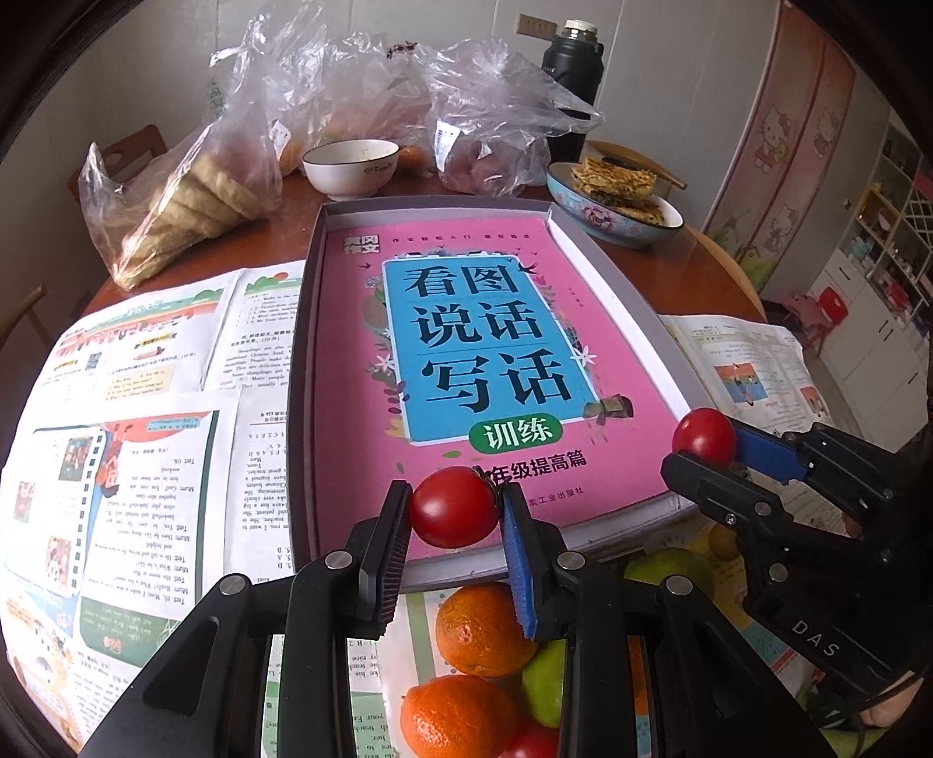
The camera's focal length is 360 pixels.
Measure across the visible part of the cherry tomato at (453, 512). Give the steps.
True size ≈ 2.5 cm
Endpoints: (439, 470), (465, 546)
Apparent size = sqrt((465 - 439)^2 + (546 - 470)^2) = 80 px
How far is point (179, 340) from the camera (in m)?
0.213
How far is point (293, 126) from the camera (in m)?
0.319
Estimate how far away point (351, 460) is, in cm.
16.7
